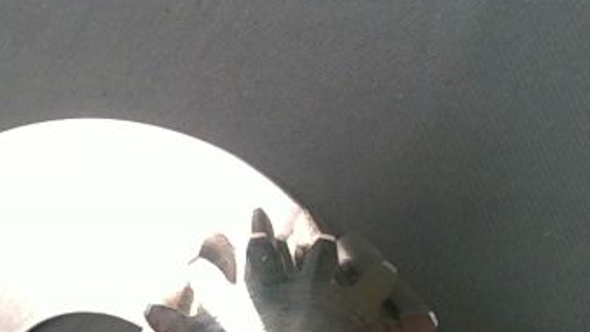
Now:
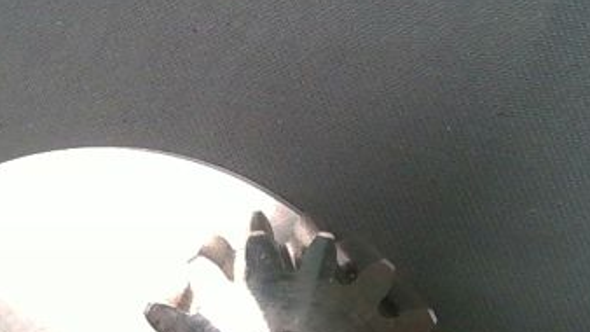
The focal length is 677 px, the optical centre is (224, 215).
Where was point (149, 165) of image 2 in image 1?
[126, 132]
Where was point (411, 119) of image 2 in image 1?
[365, 88]
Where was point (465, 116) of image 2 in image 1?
[415, 84]
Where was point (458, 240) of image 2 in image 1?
[410, 199]
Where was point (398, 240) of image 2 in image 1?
[356, 200]
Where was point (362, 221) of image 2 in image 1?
[322, 182]
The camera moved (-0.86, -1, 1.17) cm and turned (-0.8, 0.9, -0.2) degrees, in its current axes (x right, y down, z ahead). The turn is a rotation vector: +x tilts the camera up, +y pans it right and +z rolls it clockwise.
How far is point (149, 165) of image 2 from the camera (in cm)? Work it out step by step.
Same point in image 1: (126, 132)
Lens distortion: small
Corrected for the turn = (126, 132) rotated by (0.8, -0.9, 0.2) degrees = (115, 122)
Disparity in y = 122 − 165 = -43 px
Pixels from centre = 122 − 215 = -93 px
Depth = (focal length × move down − pixels from centre × move ahead) / disparity = (677 × (-1) − (-93) × 1.17) / (-43) = (-677 − (-108.81)) / (-43) = -568.19 / (-43) = 13.2 cm
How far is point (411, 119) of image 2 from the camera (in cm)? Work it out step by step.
Same point in image 1: (365, 88)
Lens distortion: small
Corrected for the turn = (365, 88) rotated by (0.8, -0.9, 0.2) degrees = (355, 79)
Disparity in x = 355 − 411 = -56 px
Pixels from centre = 355 − 224 = 131 px
Depth = (focal length × move right − pixels from centre × move ahead) / disparity = (677 × (-0.86) − 131 × 1.17) / (-56) = (-582.22 − 153.27) / (-56) = -735.49 / (-56) = 13.1 cm
